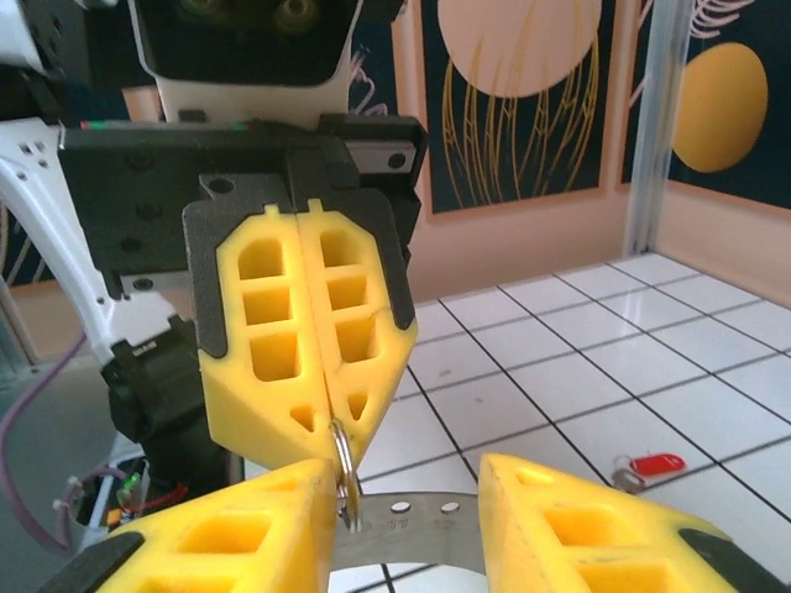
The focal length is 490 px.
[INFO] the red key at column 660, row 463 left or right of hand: Right
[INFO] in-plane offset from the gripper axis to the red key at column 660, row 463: 229 mm right, 243 mm down
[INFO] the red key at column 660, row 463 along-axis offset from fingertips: 248 mm
